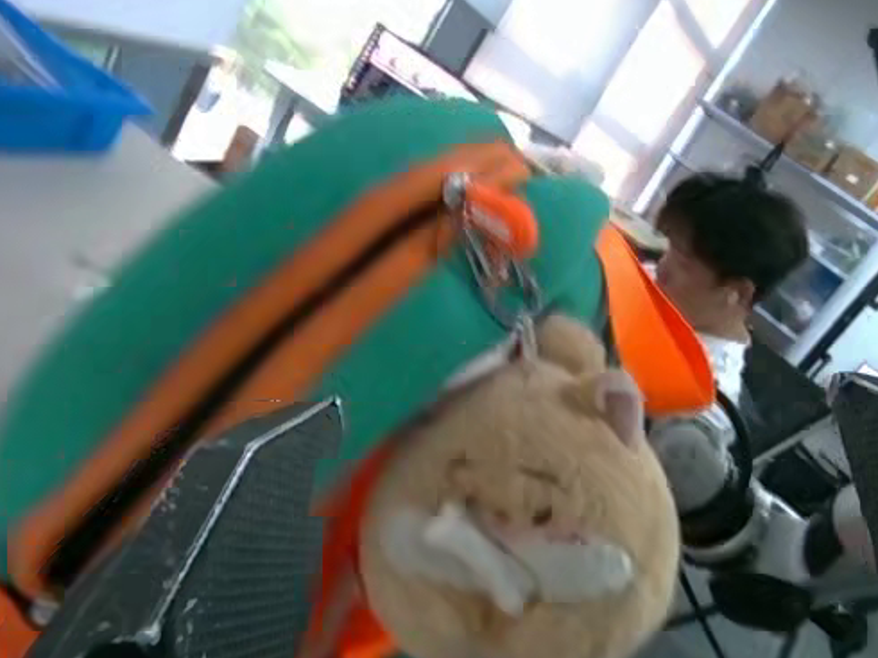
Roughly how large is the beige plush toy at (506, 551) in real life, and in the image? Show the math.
Real size ≈ 8.6 cm
Edge pixels: (394, 639), (646, 443)
Size in the image = √((646 - 394)² + (639 - 443)²) = 319 px
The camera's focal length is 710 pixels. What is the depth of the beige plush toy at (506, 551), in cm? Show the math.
Distance = focal length · real size / size in the image = 710 · 8.6 / 319 = 19.1 cm
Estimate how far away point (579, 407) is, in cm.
18.7
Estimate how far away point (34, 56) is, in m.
0.655
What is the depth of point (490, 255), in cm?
17.9
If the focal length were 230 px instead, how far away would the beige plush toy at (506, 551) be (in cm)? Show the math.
Distance = focal length · real size / size in the image = 230 · 8.6 / 319 = 6.2 cm
